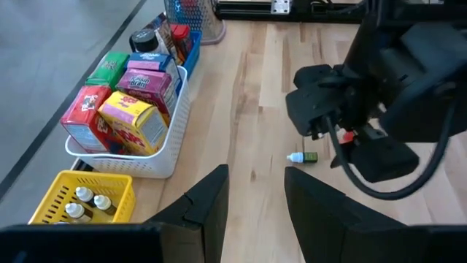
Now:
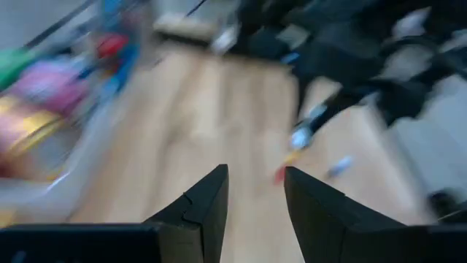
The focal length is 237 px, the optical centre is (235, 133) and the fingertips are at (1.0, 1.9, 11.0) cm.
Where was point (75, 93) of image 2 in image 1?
[160, 82]
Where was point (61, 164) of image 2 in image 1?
[159, 138]
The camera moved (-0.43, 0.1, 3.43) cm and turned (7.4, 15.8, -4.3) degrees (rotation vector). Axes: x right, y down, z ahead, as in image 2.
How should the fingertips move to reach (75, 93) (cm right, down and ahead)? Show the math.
In image 1: (160, 82)
Lens distortion: small, but the point shifts too little to triangulate reliably
Depth by eye ~ 27.7 cm
Right of the camera ~ -18.9 cm
Down from the camera ~ -4.7 cm
Offset = (right, down, depth) - fingertips = (-18.9, -4.7, 27.7) - (1.0, 1.9, 11.0) = (-19.9, -6.6, 16.7) cm
Between the fingers? no
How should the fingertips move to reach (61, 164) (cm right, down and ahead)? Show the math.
In image 1: (159, 138)
Lens distortion: small, but the point shifts too little to triangulate reliably
Depth by eye ~ 26.8 cm
Right of the camera ~ -19.9 cm
Down from the camera ~ 3.5 cm
Offset = (right, down, depth) - fingertips = (-19.9, 3.5, 26.8) - (1.0, 1.9, 11.0) = (-20.9, 1.6, 15.8) cm
Between the fingers? no
